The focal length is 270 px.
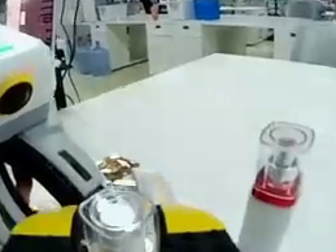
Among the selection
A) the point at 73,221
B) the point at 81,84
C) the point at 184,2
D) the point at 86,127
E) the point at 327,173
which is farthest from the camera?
the point at 81,84

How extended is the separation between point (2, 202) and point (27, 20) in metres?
0.68

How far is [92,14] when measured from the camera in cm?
379.7

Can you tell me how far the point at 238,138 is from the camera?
51.8 cm

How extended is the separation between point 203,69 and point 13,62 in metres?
0.91

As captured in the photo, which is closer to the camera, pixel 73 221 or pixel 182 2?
pixel 73 221

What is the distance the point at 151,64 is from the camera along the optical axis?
324.9 cm

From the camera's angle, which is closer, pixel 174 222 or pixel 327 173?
pixel 174 222

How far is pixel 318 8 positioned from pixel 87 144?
4.05 m

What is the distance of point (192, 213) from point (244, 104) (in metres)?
0.59

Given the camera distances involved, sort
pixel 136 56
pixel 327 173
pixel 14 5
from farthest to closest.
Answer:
1. pixel 136 56
2. pixel 14 5
3. pixel 327 173

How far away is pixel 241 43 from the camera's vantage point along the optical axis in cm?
335.1

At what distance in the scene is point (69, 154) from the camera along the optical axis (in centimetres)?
17.1

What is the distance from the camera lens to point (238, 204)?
354 millimetres

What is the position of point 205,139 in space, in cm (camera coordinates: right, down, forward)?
(7.2, 2.7, 52.1)

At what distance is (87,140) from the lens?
53.5cm

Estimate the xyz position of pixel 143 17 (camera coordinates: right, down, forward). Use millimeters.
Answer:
(-300, -1420, 3378)

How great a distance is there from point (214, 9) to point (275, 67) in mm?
2181

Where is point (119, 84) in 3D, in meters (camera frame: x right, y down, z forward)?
(-0.575, -0.491, 3.218)

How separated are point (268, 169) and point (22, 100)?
0.17 metres

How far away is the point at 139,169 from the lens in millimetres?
435

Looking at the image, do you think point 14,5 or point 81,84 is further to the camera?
point 81,84

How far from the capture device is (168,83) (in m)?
0.86
